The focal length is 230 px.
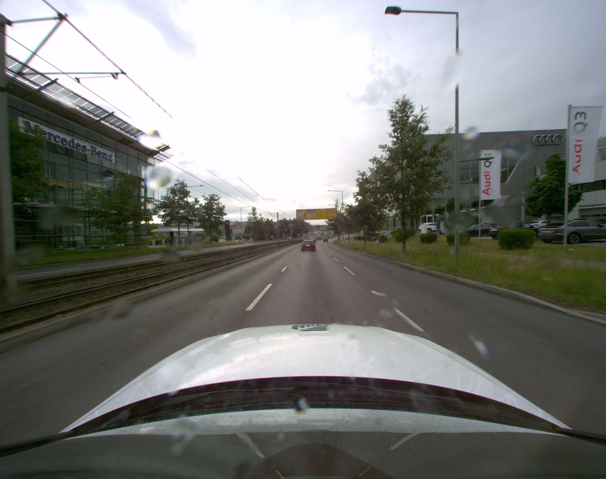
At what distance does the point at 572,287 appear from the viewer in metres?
5.46

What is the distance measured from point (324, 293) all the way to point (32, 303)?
786cm

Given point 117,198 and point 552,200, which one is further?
point 117,198

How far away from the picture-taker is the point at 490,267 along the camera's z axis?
8183 millimetres

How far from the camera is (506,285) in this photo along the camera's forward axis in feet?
20.9

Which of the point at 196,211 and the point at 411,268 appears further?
the point at 196,211

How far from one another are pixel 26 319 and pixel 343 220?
127 feet

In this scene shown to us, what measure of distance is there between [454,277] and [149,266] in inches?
582

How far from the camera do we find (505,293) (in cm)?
592

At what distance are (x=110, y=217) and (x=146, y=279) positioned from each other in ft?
75.7

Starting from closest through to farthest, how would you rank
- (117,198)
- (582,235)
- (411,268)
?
(411,268), (582,235), (117,198)

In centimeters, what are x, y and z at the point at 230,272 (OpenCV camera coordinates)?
(-362, 158, 1071)

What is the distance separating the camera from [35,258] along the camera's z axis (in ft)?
63.6

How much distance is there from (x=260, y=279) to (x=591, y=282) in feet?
30.5

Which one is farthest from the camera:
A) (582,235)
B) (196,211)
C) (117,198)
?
(196,211)

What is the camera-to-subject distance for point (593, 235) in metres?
15.4

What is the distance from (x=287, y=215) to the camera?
185 ft

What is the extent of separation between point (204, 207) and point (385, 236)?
1488 inches

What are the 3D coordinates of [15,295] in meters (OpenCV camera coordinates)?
(-7.79, 1.51, 6.05)

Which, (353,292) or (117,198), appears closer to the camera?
(353,292)

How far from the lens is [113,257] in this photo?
24.3 m

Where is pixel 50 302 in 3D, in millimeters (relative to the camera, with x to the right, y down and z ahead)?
(-6887, 1703, 6088)

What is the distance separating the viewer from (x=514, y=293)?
18.8ft
